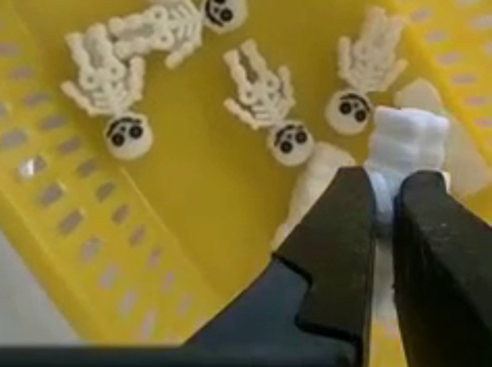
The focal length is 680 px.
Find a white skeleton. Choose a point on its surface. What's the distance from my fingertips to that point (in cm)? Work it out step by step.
Where the fingertips would meet: pixel (397, 215), depth ~ 10.9 cm
White skeleton: pixel (262, 106), depth ~ 17.7 cm
Ahead = object depth - fingertip depth = 17.7 - 10.9 = 6.8 cm
Right of the fingertips ~ -2.9 cm
Down from the fingertips ~ -1.7 cm
Distance = sqrt(ahead**2 + right**2 + down**2) = sqrt(6.8**2 + (-2.9)**2 + (-1.7)**2) = 7.6 cm
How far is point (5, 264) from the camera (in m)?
0.178
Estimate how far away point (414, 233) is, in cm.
8.7
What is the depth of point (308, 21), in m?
0.185
